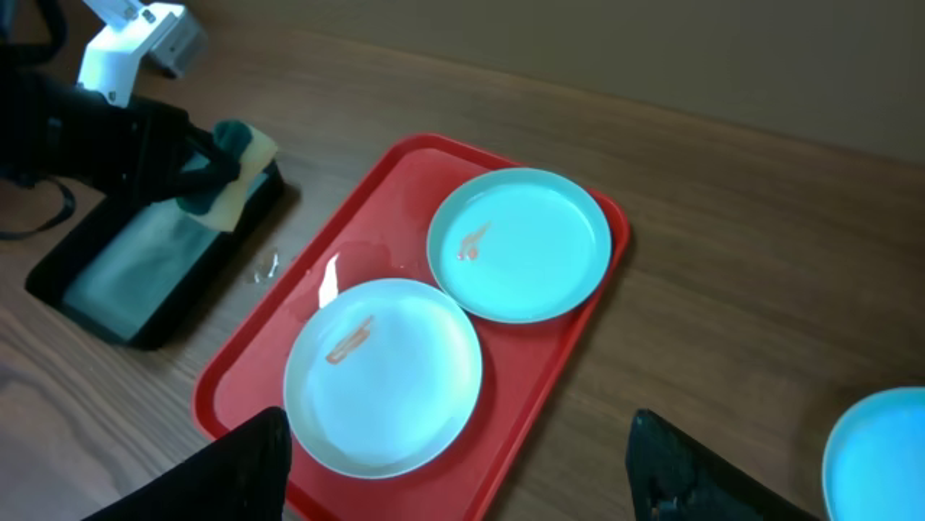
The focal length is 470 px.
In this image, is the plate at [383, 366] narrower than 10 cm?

Nope.

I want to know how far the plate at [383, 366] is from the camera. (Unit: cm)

Somewhere near 44.4 cm.

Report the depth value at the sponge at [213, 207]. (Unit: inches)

That's 14.7 in.

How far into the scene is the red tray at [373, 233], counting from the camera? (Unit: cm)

It's roughly 52.9 cm from the lens.

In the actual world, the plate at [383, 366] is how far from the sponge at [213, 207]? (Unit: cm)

Around 20.3 cm, point to point.

